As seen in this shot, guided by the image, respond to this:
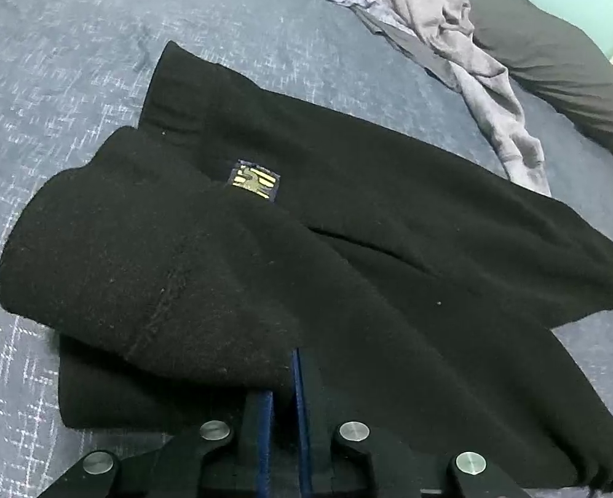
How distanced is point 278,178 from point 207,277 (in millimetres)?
109

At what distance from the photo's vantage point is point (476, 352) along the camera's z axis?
0.716 ft

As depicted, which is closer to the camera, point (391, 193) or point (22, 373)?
point (22, 373)

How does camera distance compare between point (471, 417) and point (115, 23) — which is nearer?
point (471, 417)

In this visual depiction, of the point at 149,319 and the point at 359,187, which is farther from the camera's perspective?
the point at 359,187

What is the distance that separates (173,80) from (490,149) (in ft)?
1.376

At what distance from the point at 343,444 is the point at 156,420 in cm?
9.1

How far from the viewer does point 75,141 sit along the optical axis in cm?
20.0

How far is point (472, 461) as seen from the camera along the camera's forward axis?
6.7cm

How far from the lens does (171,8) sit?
0.333 metres

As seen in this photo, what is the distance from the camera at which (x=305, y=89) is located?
0.333 metres

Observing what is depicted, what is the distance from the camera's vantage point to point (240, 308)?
0.389 feet

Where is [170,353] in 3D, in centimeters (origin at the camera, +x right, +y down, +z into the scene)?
(-4.1, 3.2, 10.6)

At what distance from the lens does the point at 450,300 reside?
225mm

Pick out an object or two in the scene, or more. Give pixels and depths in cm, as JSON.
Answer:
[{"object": "black fleece garment", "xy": [341, 229], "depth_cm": 20.9}]

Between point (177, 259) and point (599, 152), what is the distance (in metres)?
1.184

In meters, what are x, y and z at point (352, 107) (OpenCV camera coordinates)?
(0.046, -0.138, 0.350)

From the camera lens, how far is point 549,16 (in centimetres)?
75.7
